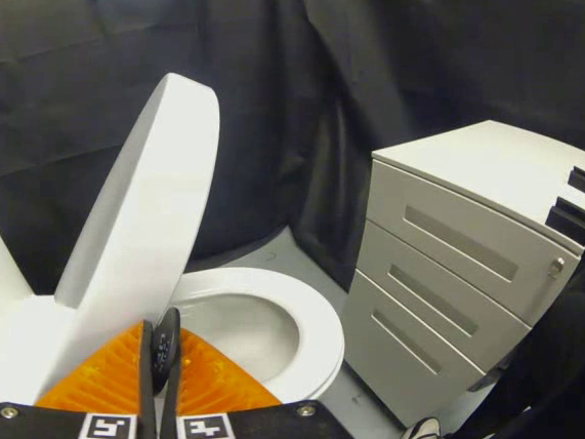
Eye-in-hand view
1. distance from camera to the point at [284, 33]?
112.6 cm
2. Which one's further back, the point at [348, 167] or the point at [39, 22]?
the point at [348, 167]
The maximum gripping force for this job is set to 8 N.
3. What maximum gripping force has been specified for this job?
The specified maximum is 8 N.
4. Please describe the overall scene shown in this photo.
The photo shows a white toilet with its lid raised, standing beside a light grey cabinet with three drawers. Dark fabric hangs behind them, and orange gripper fingers with black-and-white markers are visible at the bottom of the view.
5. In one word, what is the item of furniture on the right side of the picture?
Cabinet
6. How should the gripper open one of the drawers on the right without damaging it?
Hook the fingers gently into the recessed handle and pull the drawer straight out with slow, steady force.
